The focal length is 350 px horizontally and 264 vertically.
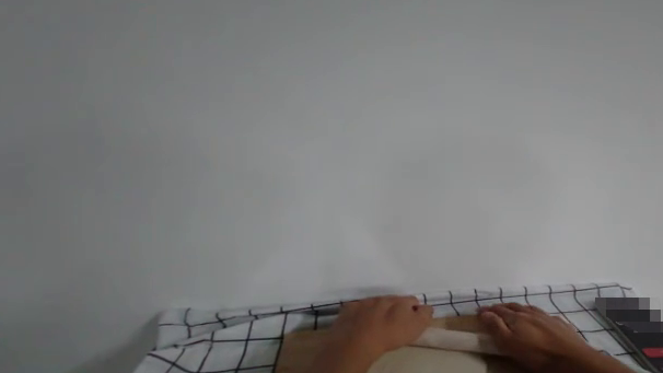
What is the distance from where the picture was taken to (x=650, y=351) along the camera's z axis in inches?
11.11

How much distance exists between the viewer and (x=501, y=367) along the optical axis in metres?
0.289

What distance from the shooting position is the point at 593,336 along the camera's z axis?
0.332 metres

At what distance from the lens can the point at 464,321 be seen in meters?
0.389

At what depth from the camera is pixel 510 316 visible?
0.326 meters

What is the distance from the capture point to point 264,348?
1.320ft

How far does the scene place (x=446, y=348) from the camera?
323 millimetres

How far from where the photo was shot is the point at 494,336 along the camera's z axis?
306 millimetres

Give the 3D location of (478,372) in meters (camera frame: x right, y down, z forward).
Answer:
(0.142, 0.251, 0.291)

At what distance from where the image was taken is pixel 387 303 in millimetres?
373
